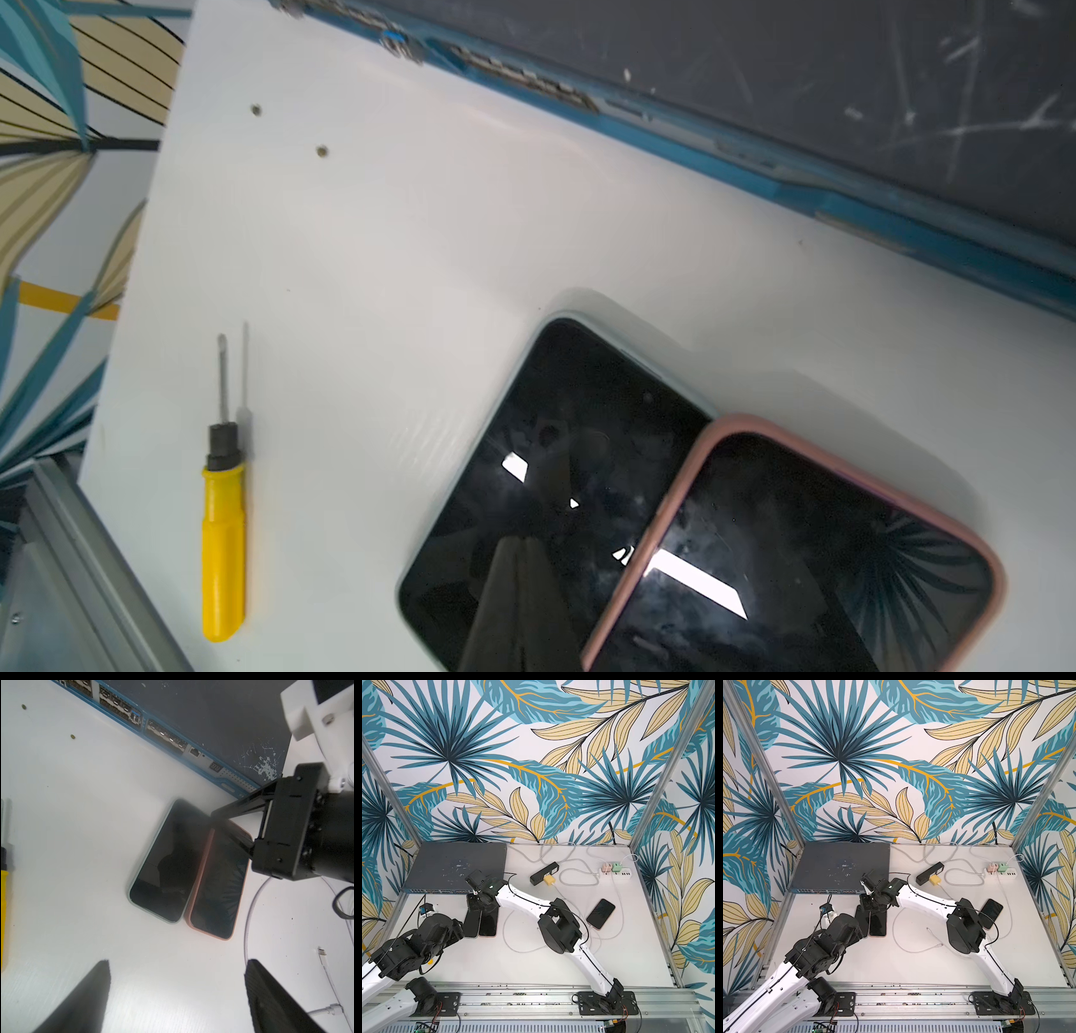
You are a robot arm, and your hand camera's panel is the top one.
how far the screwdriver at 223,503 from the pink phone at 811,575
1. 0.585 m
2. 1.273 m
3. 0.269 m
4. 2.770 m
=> 3
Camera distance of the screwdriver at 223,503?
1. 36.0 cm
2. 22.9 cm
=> 2
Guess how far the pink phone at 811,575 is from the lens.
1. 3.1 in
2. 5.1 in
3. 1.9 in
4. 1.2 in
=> 2
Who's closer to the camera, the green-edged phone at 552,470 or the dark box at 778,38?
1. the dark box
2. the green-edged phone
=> 1
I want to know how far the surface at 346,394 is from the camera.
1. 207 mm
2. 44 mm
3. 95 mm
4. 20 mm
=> 1
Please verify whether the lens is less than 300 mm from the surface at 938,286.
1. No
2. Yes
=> 2
